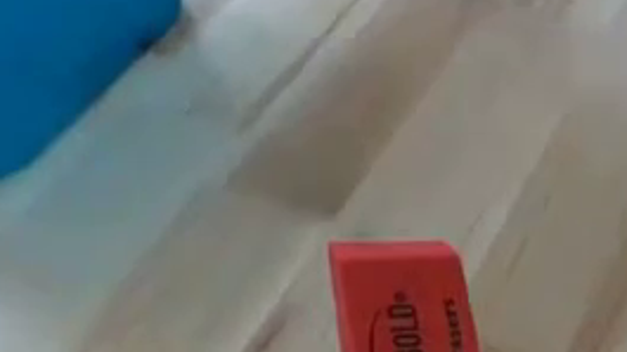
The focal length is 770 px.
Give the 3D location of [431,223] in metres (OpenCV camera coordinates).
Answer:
(0.034, 0.014, 0.217)

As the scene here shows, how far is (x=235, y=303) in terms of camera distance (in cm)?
20.7

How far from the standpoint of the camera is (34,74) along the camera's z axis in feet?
0.803

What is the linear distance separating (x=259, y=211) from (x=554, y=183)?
87 mm

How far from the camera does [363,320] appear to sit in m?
0.110

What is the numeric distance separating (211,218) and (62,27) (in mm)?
77

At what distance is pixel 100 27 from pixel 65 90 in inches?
0.97

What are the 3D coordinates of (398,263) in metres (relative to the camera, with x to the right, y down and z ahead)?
(0.013, 0.013, 0.116)

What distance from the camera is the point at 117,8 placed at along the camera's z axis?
0.886ft

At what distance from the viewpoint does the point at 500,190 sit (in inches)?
8.73

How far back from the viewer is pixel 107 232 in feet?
0.758

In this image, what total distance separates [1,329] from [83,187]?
0.174 feet

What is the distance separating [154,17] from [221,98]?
4.6 cm

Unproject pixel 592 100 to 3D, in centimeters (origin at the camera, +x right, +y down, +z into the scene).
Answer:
(8.8, -2.4, 24.3)

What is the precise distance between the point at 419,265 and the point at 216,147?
0.145 meters

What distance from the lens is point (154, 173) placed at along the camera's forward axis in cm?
24.6

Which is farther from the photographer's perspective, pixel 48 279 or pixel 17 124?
pixel 17 124

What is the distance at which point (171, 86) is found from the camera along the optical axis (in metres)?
0.275

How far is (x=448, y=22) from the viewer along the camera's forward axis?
28.0 centimetres
